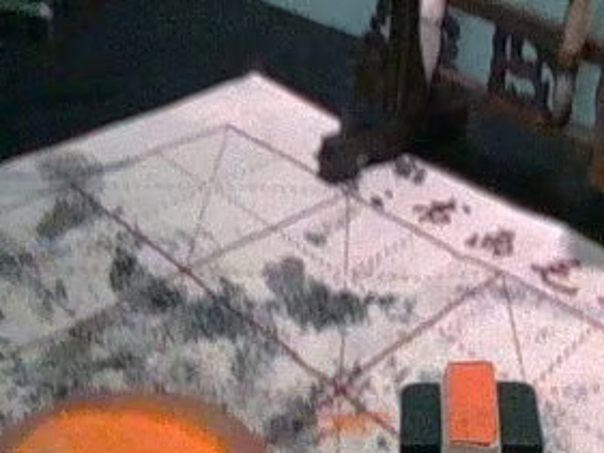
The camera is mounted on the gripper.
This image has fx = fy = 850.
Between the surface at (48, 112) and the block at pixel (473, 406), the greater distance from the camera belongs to the surface at (48, 112).
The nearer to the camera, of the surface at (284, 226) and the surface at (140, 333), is the surface at (140, 333).
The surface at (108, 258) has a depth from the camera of 0.394 metres.
